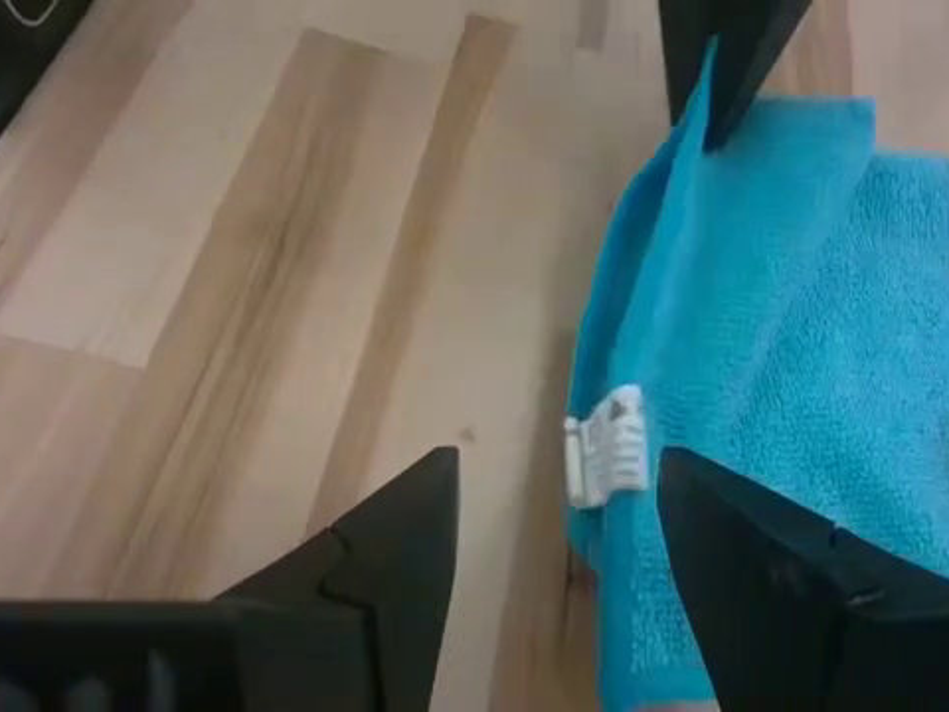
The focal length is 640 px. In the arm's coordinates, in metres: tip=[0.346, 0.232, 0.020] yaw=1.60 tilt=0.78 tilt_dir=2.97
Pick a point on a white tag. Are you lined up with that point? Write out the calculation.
White tag: at (607, 471)
Spot straight below the gripper: (518, 503)
Gap right in the picture ≈ 0.015 m
Gap up in the picture ≈ 0.005 m
Picture right, in the arm's axes = (cos(yaw), sin(yaw)) = (cos(1.60), sin(1.60)) = (-0.029, 1.000)
Picture up, in the arm's axes = (-sin(yaw), cos(yaw)) = (-1.000, -0.029)
Move = gap right · picture right + gap up · picture up = 0.015 · (-0.029, 1.000) + 0.005 · (-1.000, -0.029) = (-0.005, 0.015) m
New position = tip + move = (0.346, 0.232) + (-0.005, 0.015) = (0.341, 0.247) m
Distance to move = √((-0.005)² + 0.015²) = 0.016 m
Lined up (within 0.02 m)? 0.016 < 0.02, so yes
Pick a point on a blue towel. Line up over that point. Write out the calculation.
Blue towel: at (859, 313)
Spot straight below the gripper: (518, 503)
Gap right in the picture ≈ 0.095 m
Gap up in the picture ≈ 0.054 m
Picture right, in the arm's axes = (cos(yaw), sin(yaw)) = (cos(1.60), sin(1.60)) = (-0.029, 1.000)
Picture up, in the arm's axes = (-sin(yaw), cos(yaw)) = (-1.000, -0.029)
Move = gap right · picture right + gap up · picture up = 0.095 · (-0.029, 1.000) + 0.054 · (-1.000, -0.029) = (-0.057, 0.093) m
New position = tip + move = (0.346, 0.232) + (-0.057, 0.093) = (0.289, 0.325) m
Distance to move = √((-0.057)² + 0.093²) = 0.109 m
Already lined up (within 0.02 m)? 0.109 ≥ 0.02, so no
